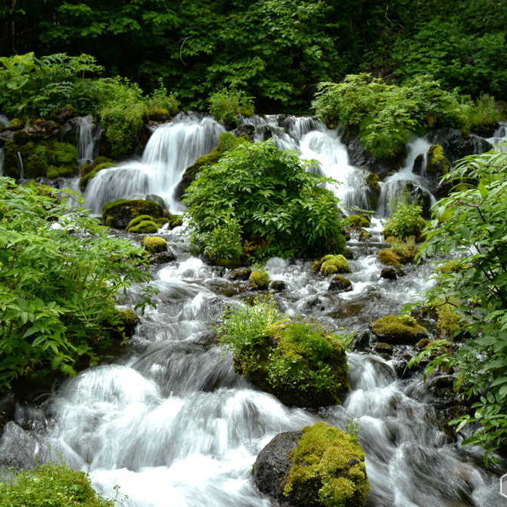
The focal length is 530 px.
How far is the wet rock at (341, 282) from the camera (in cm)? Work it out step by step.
Opposite edges: (328, 287), (352, 287)
Actual size ≈ 39.6 cm
Size in the image = 352 − 328 = 24 px
Distance = focal length × actual size / size in the image = 530 × 39.6 / 24 = 874.5 cm
